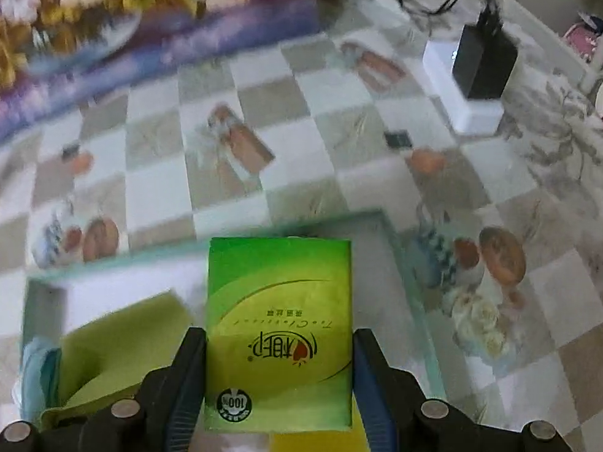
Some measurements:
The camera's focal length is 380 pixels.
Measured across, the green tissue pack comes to 1.7 inches.
